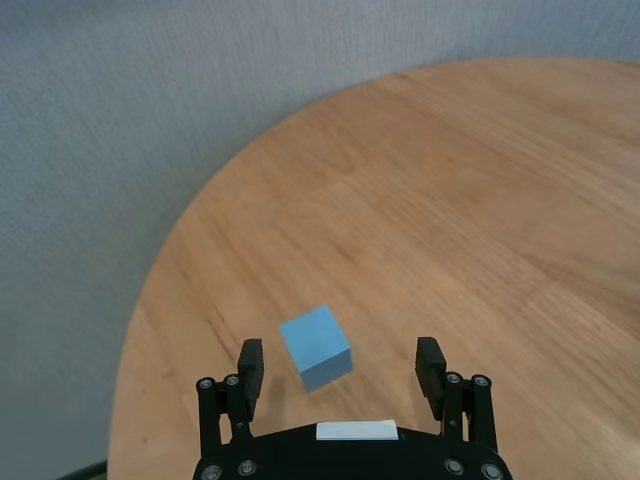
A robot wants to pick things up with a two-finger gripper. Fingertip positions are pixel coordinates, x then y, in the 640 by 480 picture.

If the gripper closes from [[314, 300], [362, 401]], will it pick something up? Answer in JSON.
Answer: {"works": true}

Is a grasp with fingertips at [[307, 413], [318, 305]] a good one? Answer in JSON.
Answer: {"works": true}

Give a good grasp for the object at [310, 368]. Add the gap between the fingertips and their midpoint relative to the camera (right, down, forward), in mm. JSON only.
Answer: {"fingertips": [[276, 375], [357, 335]], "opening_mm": 52, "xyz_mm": [2, 64, 227]}

